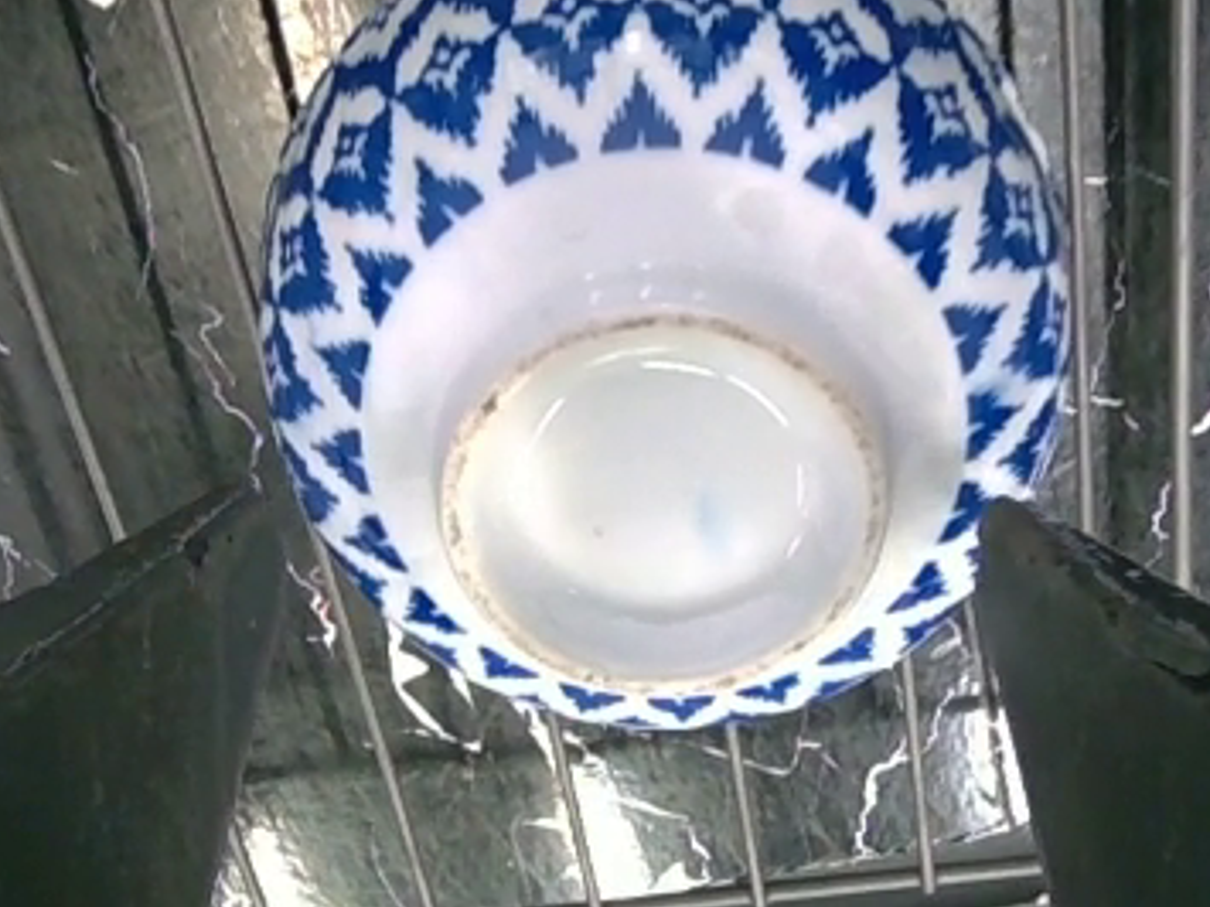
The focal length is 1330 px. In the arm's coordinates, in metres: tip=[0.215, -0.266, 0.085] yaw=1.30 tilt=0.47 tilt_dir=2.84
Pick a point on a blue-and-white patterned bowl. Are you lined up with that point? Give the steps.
Blue-and-white patterned bowl: at (666, 325)
Where the gripper would land: (635, 525)
Error right in the picture ≈ 0.003 m
Error up in the picture ≈ 0.026 m
Picture right, in the arm's axes = (cos(yaw), sin(yaw)) = (cos(1.30), sin(1.30)) = (0.267, 0.964)
Picture up, in the arm's axes = (-sin(yaw), cos(yaw)) = (-0.964, 0.267)
Move = error right · picture right + error up · picture up = 0.003 · (0.267, 0.964) + 0.026 · (-0.964, 0.267) = (-0.024, 0.010) m
Target = tip + move = (0.215, -0.266) + (-0.024, 0.010) = (0.191, -0.256) m
Length of the move = √((-0.024)² + 0.010²) = 0.026 m
Lined up (within 0.02 m)? 0.026 ≥ 0.02, so no
